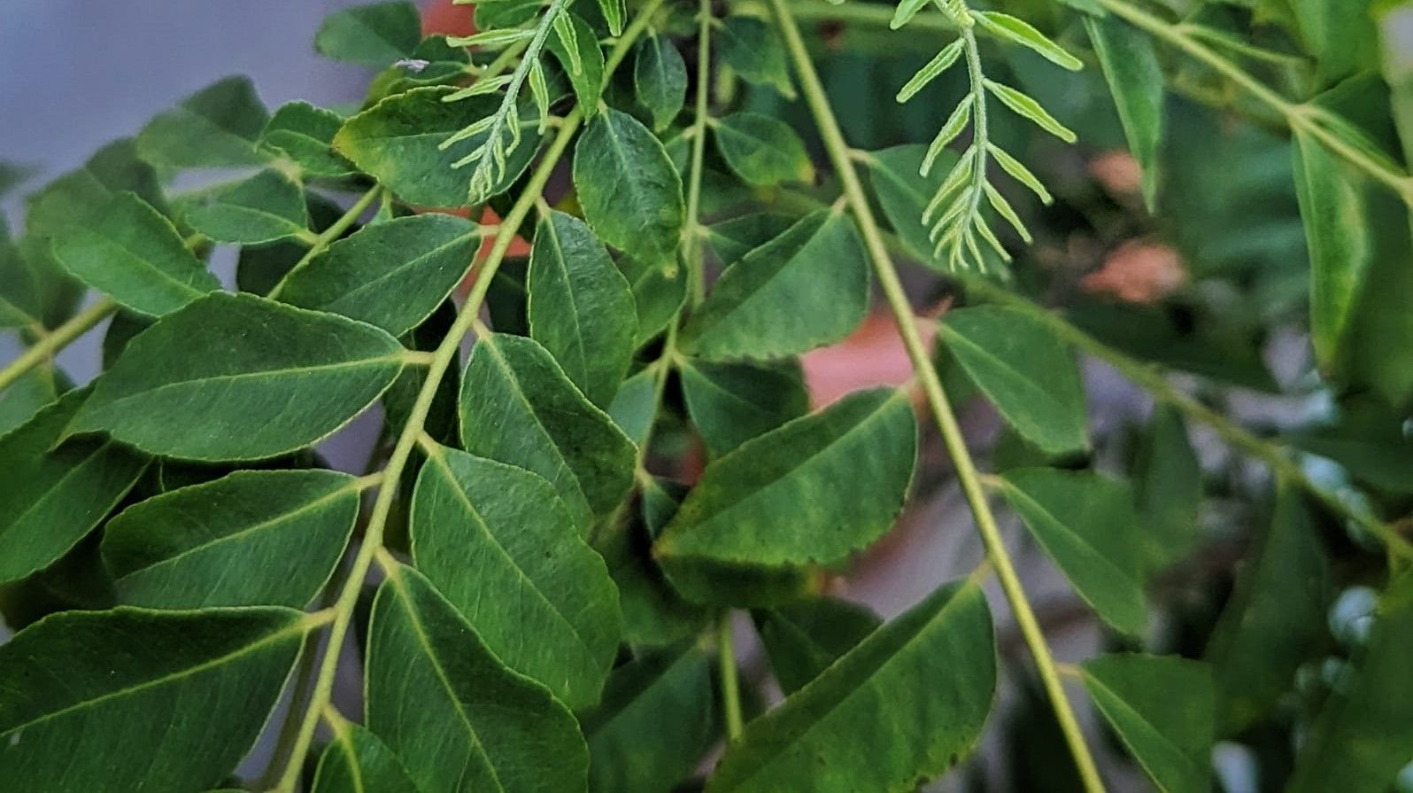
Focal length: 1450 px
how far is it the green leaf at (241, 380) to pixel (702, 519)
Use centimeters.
Roughly 6.8 cm.
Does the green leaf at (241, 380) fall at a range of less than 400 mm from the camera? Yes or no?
Yes.
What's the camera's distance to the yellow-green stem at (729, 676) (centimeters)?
Roughly 23.1 cm.
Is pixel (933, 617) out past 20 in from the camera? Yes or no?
No.
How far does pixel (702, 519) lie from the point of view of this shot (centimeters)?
Roughly 21.4 cm.
